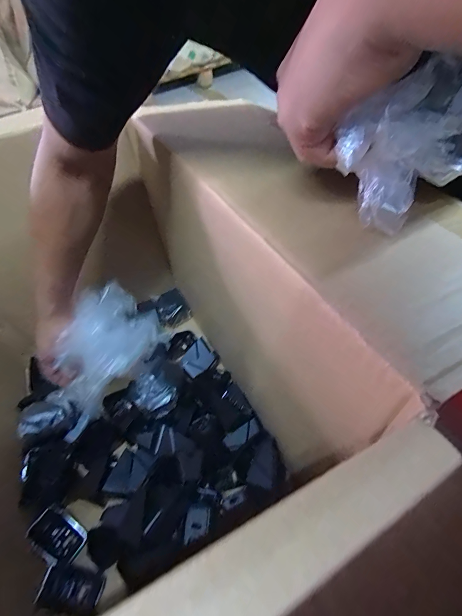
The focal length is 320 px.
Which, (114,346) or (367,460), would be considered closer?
(367,460)

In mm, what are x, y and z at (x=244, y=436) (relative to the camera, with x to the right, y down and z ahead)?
(21, 195, 487)

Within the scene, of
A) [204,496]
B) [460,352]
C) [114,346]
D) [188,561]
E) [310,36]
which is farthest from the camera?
[114,346]

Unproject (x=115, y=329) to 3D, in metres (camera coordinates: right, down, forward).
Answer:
(-0.188, 0.034, 0.525)

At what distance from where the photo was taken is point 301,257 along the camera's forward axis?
214mm

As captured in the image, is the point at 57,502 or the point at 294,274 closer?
the point at 294,274

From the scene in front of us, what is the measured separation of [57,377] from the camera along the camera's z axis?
1.752 feet

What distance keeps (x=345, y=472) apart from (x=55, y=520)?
49.9cm

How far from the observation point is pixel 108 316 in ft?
1.71

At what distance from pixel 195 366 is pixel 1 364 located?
0.38 meters

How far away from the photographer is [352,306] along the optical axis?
18.4 centimetres

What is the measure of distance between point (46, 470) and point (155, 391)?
0.20 m

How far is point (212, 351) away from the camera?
1.990 ft

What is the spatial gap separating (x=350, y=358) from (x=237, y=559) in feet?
0.38

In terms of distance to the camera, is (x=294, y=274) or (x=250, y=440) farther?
(x=250, y=440)

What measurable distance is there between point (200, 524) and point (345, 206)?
41.1 cm

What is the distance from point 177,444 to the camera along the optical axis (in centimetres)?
47.4

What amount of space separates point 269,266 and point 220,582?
175 mm

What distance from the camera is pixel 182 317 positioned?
0.67m

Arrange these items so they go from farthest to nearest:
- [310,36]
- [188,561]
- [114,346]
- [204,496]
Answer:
[114,346]
[204,496]
[310,36]
[188,561]

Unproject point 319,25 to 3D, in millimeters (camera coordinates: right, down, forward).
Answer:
(39, -125, 142)

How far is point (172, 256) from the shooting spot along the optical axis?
1.910 ft

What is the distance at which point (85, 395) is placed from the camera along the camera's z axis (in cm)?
51.6
